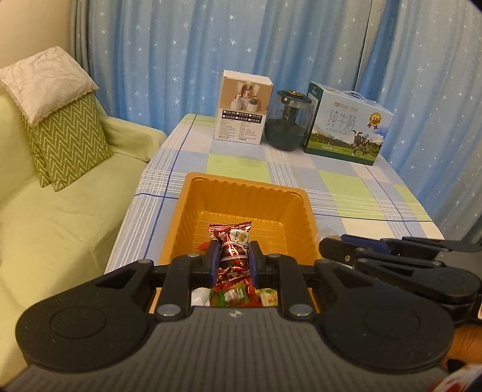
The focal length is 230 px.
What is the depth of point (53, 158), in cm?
74.2
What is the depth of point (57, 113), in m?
0.708
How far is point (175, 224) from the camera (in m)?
0.291
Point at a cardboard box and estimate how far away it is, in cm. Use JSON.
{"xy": [245, 94], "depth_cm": 55.1}
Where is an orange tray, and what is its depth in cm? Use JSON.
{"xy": [283, 226], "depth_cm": 40.6}
